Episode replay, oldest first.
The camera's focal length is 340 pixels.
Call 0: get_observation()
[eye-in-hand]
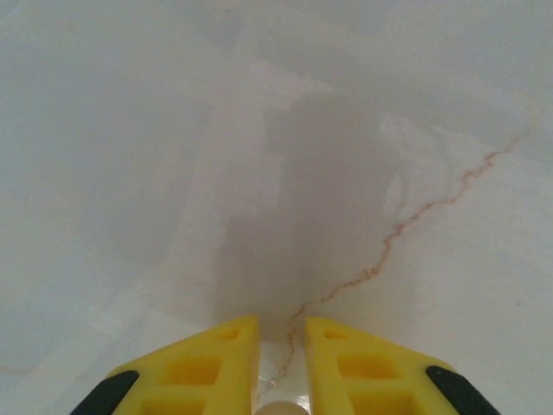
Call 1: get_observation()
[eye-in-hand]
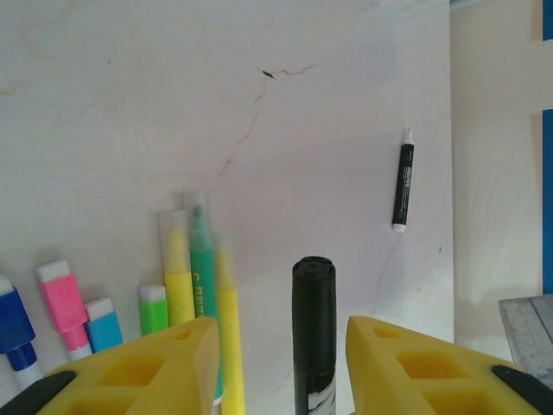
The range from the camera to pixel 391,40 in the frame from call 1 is 16.6 inches.
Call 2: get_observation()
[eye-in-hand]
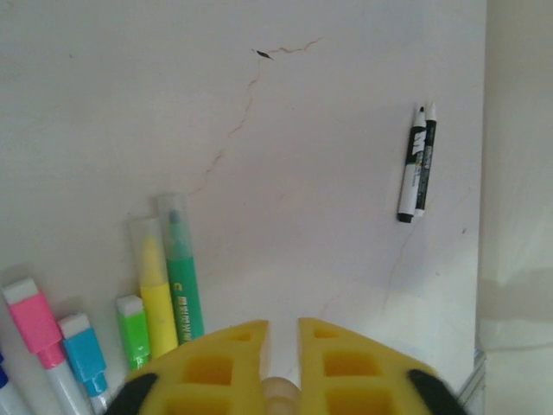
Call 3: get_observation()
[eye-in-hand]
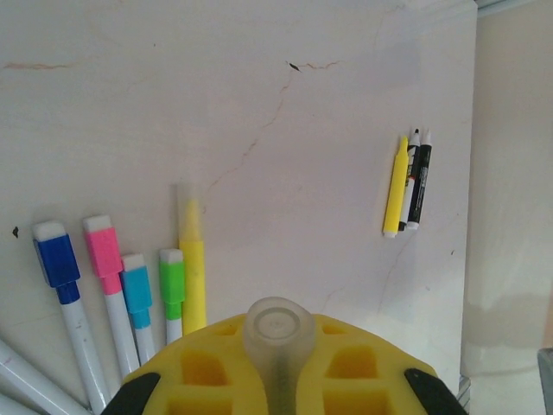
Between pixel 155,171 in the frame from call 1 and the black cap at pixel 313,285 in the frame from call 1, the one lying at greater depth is pixel 155,171 in the frame from call 1.
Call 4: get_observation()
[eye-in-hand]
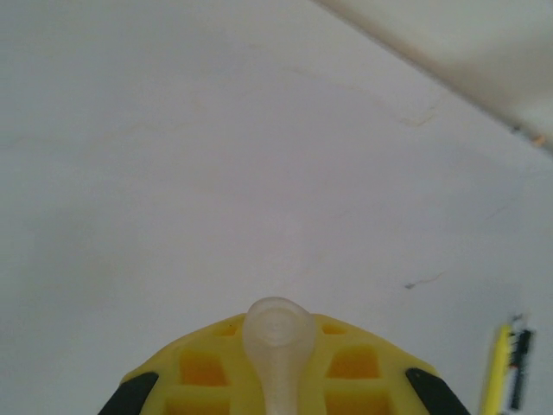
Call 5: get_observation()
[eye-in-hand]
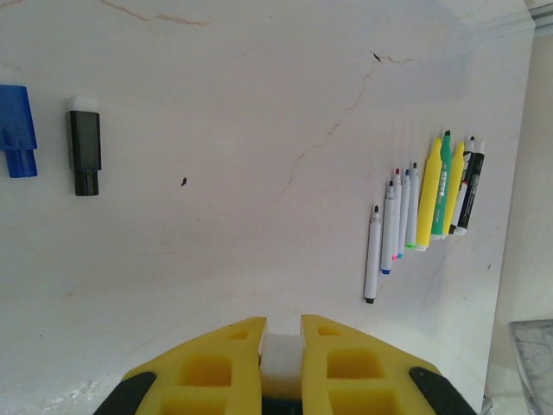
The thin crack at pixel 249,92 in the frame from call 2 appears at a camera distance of 8.9 inches.
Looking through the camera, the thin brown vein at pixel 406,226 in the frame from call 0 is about 3.4 inches away.
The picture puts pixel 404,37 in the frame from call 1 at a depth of 17.7 inches.
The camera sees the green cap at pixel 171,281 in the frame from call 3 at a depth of 7.8 inches.
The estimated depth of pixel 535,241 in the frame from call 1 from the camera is 22.5 inches.
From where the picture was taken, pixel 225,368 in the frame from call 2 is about 2.8 inches away.
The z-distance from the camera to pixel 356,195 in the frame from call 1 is 14.0 inches.
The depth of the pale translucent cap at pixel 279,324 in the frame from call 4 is 3.1 inches.
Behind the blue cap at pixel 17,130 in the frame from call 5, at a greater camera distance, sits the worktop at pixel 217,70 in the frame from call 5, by 2.6 inches.
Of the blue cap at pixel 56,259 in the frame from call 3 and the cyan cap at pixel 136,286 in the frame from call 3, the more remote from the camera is the cyan cap.
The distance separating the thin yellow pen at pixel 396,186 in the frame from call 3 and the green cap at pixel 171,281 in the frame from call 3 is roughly 11.1 inches.
